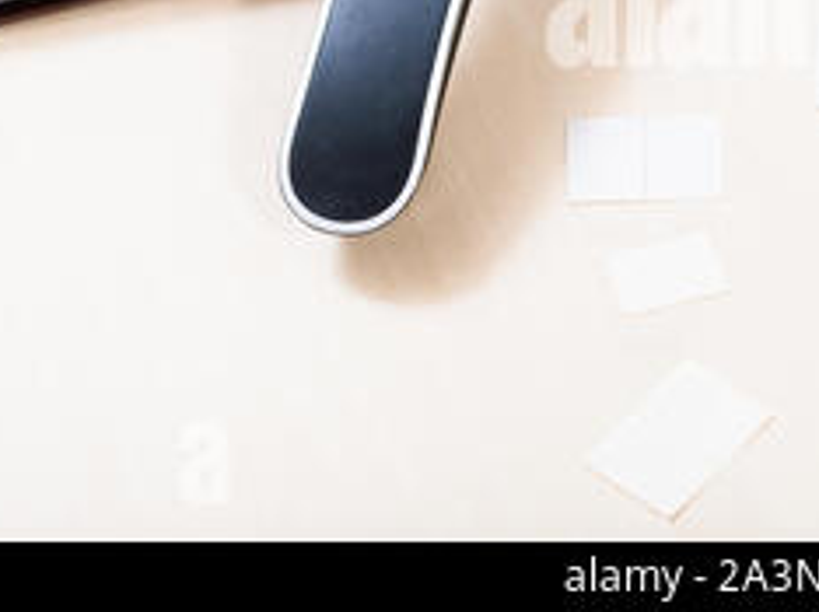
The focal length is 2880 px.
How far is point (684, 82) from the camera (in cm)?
66.4
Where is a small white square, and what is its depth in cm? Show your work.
Location: (680, 438)
Endpoints: (617, 484), (740, 393)
Size in the image = sqrt((740 - 617)^2 + (484 - 393)^2) = 153 px
True size ≈ 3.3 cm
Distance from the camera = focal length * true size / size in the image = 2880 * 3.3 / 153 = 62.1 cm
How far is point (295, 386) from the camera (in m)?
0.619
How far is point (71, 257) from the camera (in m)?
0.635
